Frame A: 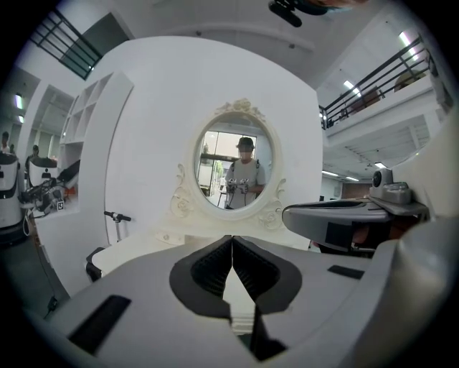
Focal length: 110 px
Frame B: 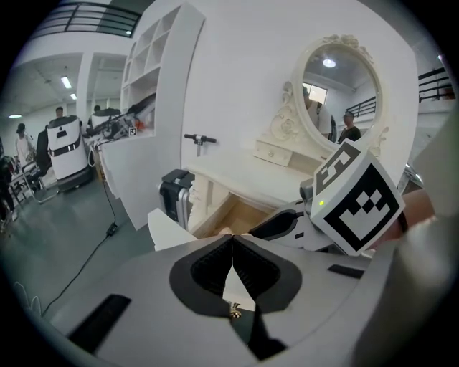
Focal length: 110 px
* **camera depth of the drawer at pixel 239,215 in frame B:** 343 millimeters
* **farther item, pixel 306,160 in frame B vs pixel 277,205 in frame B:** pixel 306,160 in frame B
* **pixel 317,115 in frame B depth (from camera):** 414 millimeters
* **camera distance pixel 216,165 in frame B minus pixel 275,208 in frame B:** 100 millimeters
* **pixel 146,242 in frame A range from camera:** 420 millimeters
